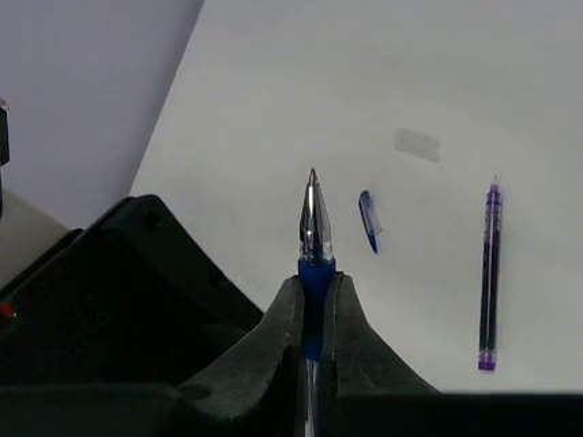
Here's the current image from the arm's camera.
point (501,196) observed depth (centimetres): 33.0
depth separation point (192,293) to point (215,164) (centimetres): 39.8
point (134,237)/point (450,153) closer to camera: point (134,237)
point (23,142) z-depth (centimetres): 69.2
